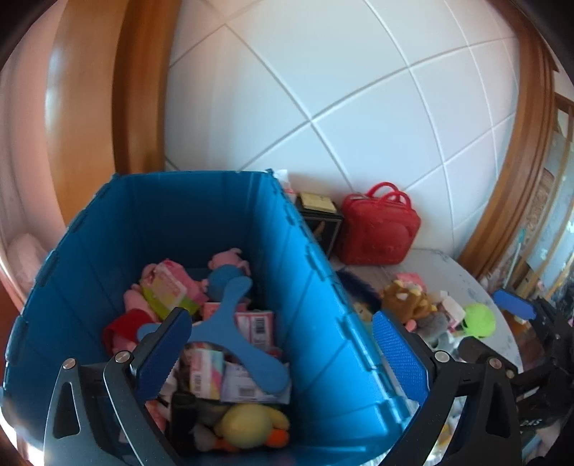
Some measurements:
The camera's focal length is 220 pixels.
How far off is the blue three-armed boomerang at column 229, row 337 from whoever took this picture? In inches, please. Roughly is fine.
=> 13in
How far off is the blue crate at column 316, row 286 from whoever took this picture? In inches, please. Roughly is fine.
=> 11in
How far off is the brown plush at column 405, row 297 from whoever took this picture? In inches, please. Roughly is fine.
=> 18in
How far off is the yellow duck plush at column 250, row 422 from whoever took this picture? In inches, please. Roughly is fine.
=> 9in
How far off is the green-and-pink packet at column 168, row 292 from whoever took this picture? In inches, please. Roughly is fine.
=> 16in
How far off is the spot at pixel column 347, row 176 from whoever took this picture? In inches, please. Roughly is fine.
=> 28in
